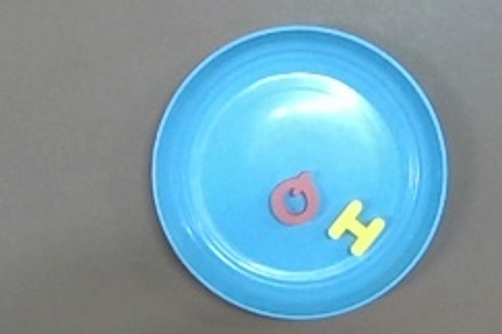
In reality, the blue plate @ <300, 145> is 19.6 centimeters wide.
